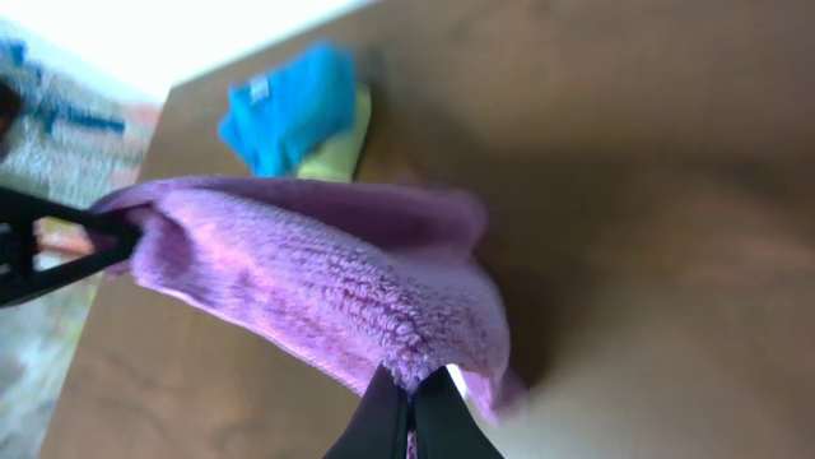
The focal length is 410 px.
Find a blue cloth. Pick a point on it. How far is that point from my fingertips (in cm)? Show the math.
Where the fingertips would meet: at (402, 379), depth ≈ 9.5 cm
Blue cloth: at (293, 107), depth ≈ 44.5 cm
Forward = object depth - fingertip depth = 44.5 - 9.5 = 35.0 cm
Right of the fingertips ≈ -11.9 cm
Down from the fingertips ≈ -16.4 cm
Straight-line distance = √(forward² + right² + down²) = √(35.0² + (-11.9)² + (-16.4)²) = 40.4 cm
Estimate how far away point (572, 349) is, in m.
0.278
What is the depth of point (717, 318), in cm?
23.9
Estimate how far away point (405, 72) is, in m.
0.460
